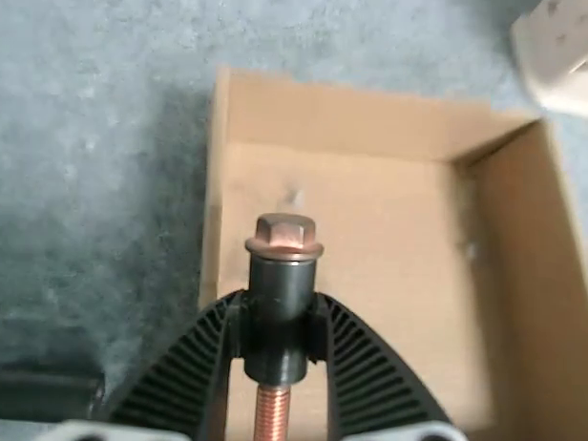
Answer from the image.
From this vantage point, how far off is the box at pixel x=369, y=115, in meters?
about 0.198 m
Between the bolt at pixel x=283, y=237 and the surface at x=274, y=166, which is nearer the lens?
the bolt at pixel x=283, y=237
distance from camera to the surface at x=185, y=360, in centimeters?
about 9.3 cm
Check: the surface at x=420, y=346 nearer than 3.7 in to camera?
no
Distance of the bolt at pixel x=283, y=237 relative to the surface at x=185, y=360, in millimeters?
about 37 mm
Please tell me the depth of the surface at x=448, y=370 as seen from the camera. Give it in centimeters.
about 20.5 cm
